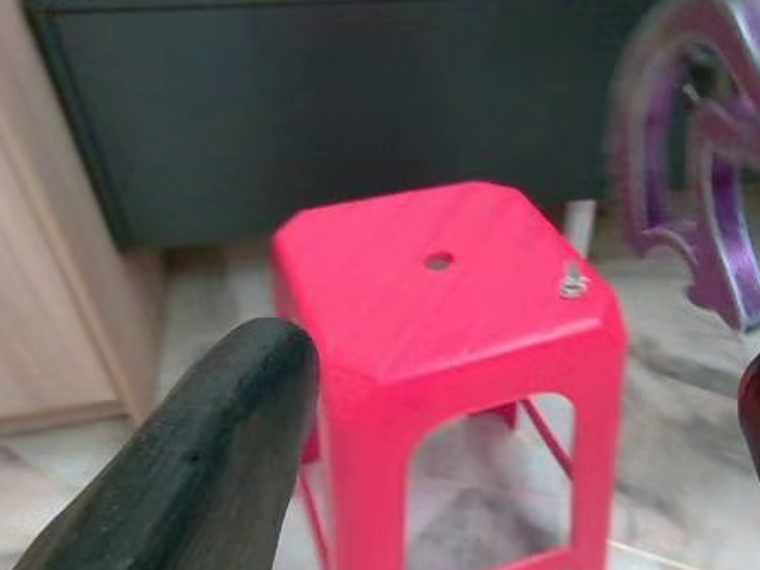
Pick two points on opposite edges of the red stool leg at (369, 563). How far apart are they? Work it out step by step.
Actual span: about 7.0 cm
Edges: (330, 563), (404, 563)
Span in pixels = 404 - 330 = 74 px
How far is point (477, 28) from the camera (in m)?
0.929
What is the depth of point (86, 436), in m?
1.017
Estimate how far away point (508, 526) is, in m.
0.939
